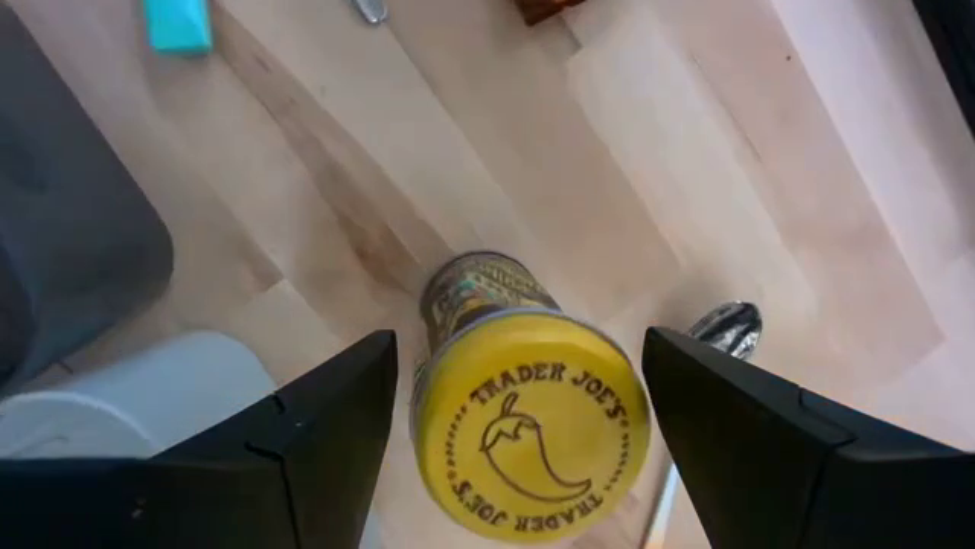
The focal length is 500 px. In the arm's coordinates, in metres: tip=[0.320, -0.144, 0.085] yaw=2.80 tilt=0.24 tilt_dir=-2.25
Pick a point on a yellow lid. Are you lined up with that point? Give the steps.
Yellow lid: at (524, 430)
Where the gripper would land: (532, 354)
Gap right in the image ~ -0.004 m
Gap up in the image ~ -0.010 m
Image right, in the arm's axes = (cos(yaw), sin(yaw)) = (cos(2.80), sin(2.80)) = (-0.942, 0.335)
Image up, in the arm's axes = (-sin(yaw), cos(yaw)) = (-0.335, -0.942)
Move = gap right * image right + gap up * image up = -0.004 * (-0.942, 0.335) + (-0.010) * (-0.335, -0.942) = (0.007, 0.008) m
New position = tip + move = (0.320, -0.144) + (0.007, 0.008) = (0.327, -0.136) m
Length of the move = sqrt(0.007**2 + 0.008**2) = 0.011 m
Lined up (within 0.02 m)? 0.011 < 0.02, so yes
